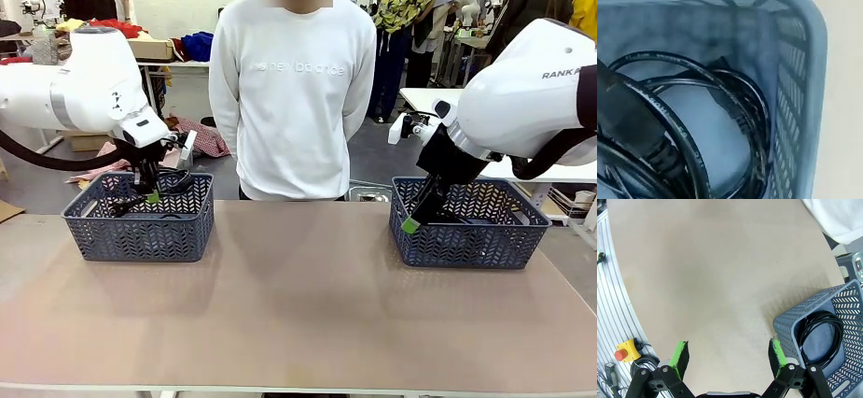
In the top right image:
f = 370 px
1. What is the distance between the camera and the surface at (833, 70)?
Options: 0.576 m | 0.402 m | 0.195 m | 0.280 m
0.280 m
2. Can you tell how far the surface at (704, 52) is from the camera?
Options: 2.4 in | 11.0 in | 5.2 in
11.0 in
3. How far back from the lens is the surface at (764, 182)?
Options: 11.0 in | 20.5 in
11.0 in
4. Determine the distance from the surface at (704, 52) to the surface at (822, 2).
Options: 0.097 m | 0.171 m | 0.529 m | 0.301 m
0.097 m
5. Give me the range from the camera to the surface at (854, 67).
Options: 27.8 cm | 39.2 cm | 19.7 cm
27.8 cm
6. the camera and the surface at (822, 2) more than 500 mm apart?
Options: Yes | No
No
